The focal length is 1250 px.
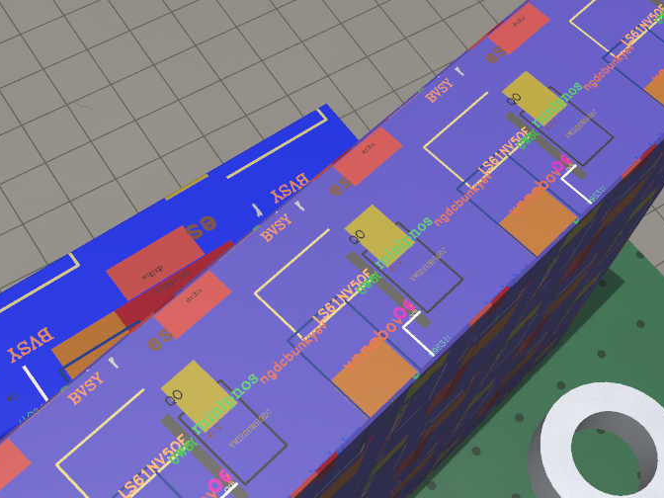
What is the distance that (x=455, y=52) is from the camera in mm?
560

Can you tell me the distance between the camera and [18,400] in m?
0.424

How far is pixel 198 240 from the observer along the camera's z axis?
460mm

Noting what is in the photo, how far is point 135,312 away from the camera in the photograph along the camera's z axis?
1.457ft

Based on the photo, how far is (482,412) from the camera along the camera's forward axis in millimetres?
452

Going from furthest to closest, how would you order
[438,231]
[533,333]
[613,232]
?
[533,333]
[613,232]
[438,231]

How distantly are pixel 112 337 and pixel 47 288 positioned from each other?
30 millimetres

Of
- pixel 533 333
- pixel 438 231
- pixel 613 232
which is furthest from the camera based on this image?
pixel 533 333

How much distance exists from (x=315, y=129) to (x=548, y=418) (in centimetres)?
14.1

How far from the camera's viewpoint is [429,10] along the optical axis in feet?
1.867

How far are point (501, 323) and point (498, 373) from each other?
86mm

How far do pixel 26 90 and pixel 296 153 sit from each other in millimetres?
127

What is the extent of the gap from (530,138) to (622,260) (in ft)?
0.749

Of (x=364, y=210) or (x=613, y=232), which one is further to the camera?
(x=613, y=232)

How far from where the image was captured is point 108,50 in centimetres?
54.0

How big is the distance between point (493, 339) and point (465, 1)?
284 millimetres

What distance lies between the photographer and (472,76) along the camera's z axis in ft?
1.013

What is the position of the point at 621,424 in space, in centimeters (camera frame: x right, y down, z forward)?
(10.8, 6.6, 47.2)

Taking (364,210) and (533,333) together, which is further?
(533,333)

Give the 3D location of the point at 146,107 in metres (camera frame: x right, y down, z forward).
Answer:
(-0.078, -0.060, 0.528)

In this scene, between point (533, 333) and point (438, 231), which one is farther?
point (533, 333)

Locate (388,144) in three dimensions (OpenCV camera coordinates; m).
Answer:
(0.013, -0.025, 0.297)

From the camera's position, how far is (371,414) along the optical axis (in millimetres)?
265
